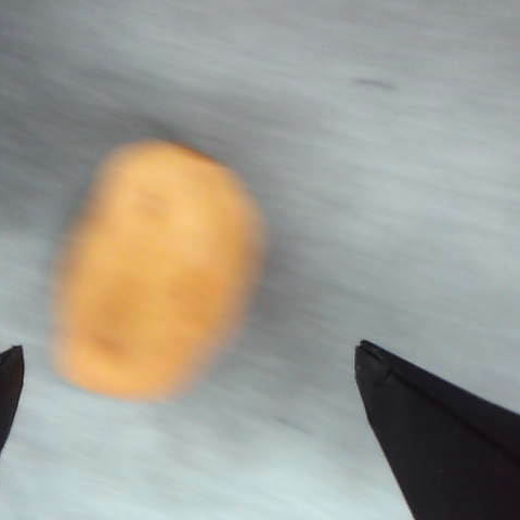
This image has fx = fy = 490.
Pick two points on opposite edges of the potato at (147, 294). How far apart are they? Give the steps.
Real span ≈ 9.4 cm
Edge pixels: (109, 393), (201, 154)
Apparent span = √((201 - 109)² + (393 - 154)²) = 256 px
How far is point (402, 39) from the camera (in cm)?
16.7
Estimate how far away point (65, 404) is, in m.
0.263
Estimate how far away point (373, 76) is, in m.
0.173
